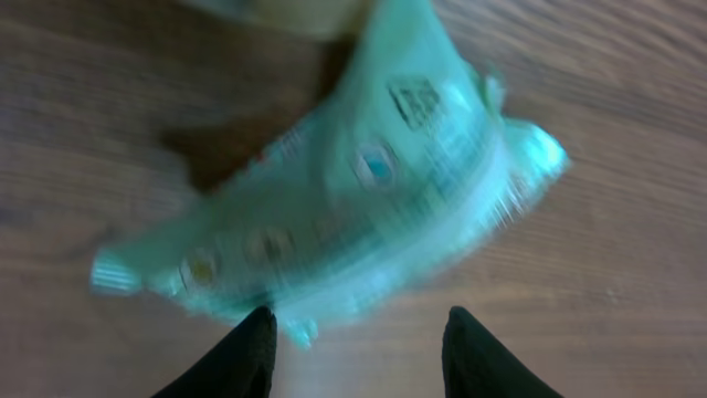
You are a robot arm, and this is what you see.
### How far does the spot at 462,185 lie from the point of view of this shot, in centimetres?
Maybe 7.7 centimetres.

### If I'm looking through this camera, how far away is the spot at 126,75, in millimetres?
The spot at 126,75 sits about 106 millimetres away.

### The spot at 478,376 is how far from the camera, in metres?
Roughly 0.064 metres from the viewpoint.

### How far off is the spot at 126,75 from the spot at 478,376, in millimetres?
Just about 121 millimetres.

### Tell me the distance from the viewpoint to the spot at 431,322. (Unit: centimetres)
About 17.8 centimetres.

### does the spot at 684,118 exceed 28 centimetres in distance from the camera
No

